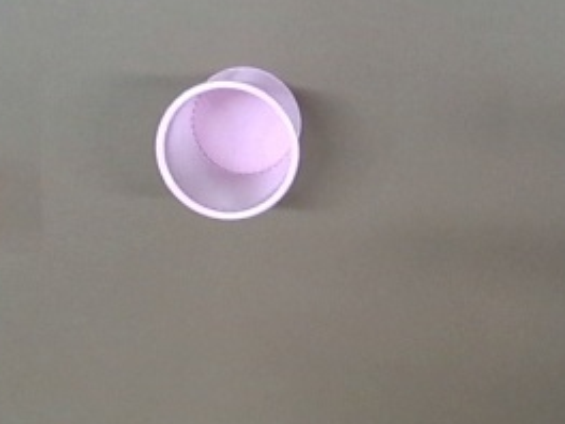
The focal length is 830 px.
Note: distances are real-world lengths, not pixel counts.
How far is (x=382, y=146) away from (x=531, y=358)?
0.692 ft

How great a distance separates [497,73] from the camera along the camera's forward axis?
590 millimetres

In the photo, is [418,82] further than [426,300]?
No

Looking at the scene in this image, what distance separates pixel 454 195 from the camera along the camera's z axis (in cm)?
61.8

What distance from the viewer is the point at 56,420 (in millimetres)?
700

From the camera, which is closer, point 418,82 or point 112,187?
point 418,82

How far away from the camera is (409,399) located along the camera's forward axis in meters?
0.669

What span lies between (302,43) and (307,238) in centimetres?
14.7

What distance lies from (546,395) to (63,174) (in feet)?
1.371

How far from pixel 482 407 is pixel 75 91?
1.320 feet

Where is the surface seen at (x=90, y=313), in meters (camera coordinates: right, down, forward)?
(-0.150, 0.080, 0.671)

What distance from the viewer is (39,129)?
2.072 ft

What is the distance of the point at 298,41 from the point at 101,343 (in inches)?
11.29

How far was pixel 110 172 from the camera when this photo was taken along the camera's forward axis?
2.087 ft

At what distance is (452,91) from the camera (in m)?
0.596

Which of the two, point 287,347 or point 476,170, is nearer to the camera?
point 476,170

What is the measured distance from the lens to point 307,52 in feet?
1.962

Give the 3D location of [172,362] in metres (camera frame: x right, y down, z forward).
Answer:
(-0.087, 0.121, 0.677)

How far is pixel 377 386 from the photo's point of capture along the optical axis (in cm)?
66.8

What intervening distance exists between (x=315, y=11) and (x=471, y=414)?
343 mm

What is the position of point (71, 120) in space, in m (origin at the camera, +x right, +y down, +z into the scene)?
(-0.155, -0.068, 0.627)
